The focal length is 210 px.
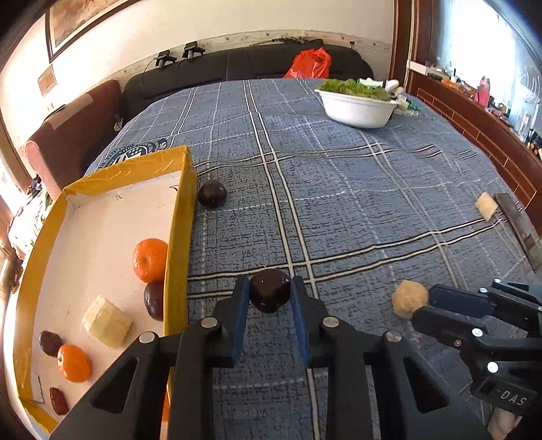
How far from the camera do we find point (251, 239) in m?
0.182

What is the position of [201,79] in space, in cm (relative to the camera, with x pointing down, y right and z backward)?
(-99.3, -45.3, -107.0)

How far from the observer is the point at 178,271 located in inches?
5.24

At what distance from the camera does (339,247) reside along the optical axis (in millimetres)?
171

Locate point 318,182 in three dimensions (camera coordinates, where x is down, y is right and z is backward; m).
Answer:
(-0.050, 0.054, -0.223)

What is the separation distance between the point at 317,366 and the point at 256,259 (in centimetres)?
11.2

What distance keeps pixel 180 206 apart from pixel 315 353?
14.7 cm

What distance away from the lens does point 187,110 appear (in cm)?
41.3

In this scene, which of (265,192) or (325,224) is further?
(265,192)

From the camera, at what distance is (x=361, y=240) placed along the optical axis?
173mm

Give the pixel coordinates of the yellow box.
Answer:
[176, 257]

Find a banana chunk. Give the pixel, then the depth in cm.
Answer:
(106, 327), 10.3 cm

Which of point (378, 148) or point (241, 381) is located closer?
point (241, 381)

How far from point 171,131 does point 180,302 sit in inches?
13.81

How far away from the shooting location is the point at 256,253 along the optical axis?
0.173 metres

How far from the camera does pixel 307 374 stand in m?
0.111

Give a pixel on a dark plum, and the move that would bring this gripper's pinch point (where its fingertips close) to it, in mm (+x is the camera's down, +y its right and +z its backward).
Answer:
(269, 296), offset (6, 0, 12)

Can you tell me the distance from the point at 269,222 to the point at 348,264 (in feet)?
0.264

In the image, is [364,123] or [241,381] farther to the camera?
[364,123]

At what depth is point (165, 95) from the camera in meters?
1.086
